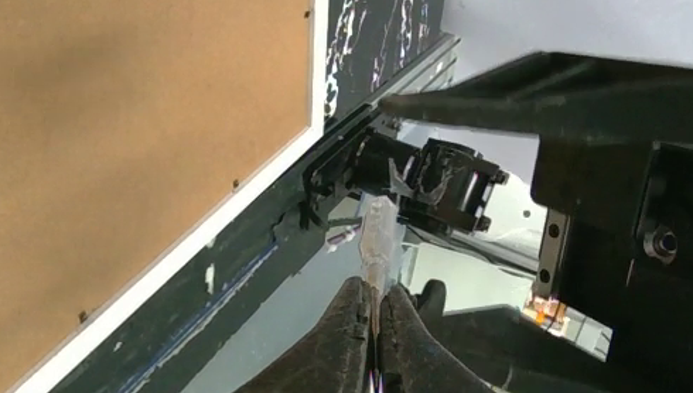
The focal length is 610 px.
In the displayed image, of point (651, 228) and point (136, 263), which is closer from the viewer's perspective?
point (651, 228)

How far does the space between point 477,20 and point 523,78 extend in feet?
2.086

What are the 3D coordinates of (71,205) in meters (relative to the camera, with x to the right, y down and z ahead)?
(-0.122, 0.004, 0.279)

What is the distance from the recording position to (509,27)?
2.556 ft

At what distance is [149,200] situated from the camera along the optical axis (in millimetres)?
326

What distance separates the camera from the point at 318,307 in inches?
27.45

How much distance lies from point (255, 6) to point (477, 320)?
220mm

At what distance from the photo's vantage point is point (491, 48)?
0.807 meters

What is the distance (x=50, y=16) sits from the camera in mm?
236

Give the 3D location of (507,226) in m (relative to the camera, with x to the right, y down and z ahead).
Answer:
(0.145, 0.027, 0.544)

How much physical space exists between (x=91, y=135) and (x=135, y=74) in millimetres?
34

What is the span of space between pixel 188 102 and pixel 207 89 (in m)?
0.015

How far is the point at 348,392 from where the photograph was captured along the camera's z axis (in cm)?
7.8

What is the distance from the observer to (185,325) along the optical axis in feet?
1.487

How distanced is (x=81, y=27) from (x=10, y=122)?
0.152 feet

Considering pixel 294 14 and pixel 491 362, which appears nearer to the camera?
pixel 491 362

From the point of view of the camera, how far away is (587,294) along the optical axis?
0.749 feet

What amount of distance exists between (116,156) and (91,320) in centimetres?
8.7

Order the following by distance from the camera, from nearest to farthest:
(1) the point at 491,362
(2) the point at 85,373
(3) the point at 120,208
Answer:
(1) the point at 491,362 → (3) the point at 120,208 → (2) the point at 85,373

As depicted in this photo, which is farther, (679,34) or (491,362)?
(679,34)

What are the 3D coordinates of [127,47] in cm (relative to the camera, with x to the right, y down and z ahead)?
(-9.6, -6.6, 27.7)

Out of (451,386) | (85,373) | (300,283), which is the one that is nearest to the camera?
(451,386)

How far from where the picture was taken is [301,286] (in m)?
0.631
